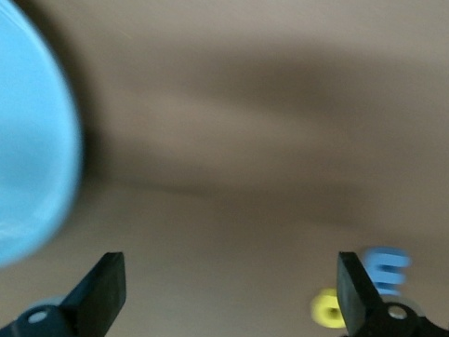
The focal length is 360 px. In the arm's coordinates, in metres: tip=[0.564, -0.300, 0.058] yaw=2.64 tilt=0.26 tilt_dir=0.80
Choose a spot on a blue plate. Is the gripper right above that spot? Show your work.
Blue plate: pixel (17, 128)
Spot straight below the gripper: (245, 188)
Gap right in the image ≈ -0.136 m
Gap up in the image ≈ 0.040 m
Image right, in the arm's axes = (cos(yaw), sin(yaw)) = (cos(2.64), sin(2.64)) = (-0.877, 0.481)
Image up, in the arm's axes = (-sin(yaw), cos(yaw)) = (-0.481, -0.877)
Move = gap right × image right + gap up × image up = -0.136 × (-0.877, 0.481) + 0.040 × (-0.481, -0.877) = (0.100, -0.100) m
New position = tip + move = (0.564, -0.300) + (0.100, -0.100) = (0.664, -0.400) m
Length of the move = √(0.100² + (-0.100)²) = 0.141 m
Lined up (within 0.02 m)? 0.141 ≥ 0.02, so no
